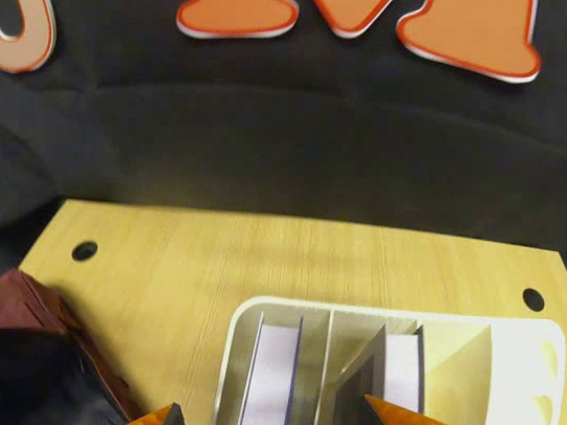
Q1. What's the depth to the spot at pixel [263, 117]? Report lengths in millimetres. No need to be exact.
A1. 397mm

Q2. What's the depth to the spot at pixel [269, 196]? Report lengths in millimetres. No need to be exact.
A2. 553mm

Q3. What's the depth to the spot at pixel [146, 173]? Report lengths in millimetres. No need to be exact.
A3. 529mm

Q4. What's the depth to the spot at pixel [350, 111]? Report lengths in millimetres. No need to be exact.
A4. 368mm

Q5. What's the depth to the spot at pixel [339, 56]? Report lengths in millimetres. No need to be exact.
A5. 304mm

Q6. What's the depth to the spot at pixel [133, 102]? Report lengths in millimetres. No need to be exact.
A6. 390mm

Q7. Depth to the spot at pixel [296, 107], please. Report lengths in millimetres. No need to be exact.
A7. 375mm

